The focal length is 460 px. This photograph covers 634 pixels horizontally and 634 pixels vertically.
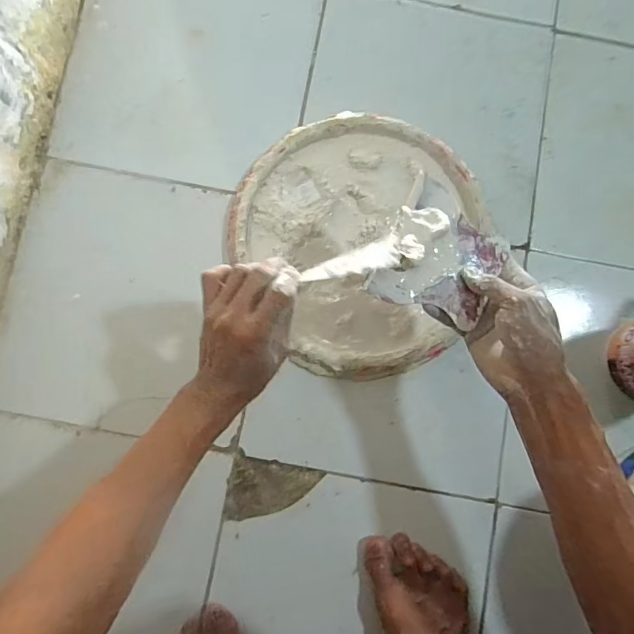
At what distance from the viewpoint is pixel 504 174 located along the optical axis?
0.579m

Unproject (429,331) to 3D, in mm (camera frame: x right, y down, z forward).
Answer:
(131, 17, 536)

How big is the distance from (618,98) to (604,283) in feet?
0.802

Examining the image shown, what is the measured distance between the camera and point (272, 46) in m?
0.572

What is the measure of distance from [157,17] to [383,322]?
458 mm

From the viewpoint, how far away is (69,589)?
0.312 m

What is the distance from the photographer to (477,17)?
598mm

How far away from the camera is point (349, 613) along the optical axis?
496mm

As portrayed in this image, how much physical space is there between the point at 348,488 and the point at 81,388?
12.82 inches

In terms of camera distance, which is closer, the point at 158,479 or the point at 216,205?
the point at 158,479

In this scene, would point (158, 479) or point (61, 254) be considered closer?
point (158, 479)

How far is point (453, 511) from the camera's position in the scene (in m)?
0.522

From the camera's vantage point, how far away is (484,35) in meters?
0.596

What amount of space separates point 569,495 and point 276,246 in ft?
1.242

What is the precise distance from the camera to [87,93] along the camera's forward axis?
1.825ft

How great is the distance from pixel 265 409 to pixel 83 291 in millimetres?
255

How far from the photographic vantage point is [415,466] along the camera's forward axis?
52.2cm

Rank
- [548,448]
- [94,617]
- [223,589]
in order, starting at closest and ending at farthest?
[94,617] < [548,448] < [223,589]

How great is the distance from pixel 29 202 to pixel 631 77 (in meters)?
0.753

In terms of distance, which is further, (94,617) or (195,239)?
(195,239)

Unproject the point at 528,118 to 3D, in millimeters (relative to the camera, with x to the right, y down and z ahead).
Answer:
(265, -248, 577)

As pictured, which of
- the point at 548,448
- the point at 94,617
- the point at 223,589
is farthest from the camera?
the point at 223,589

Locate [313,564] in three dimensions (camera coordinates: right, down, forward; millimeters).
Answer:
(-4, 269, 501)
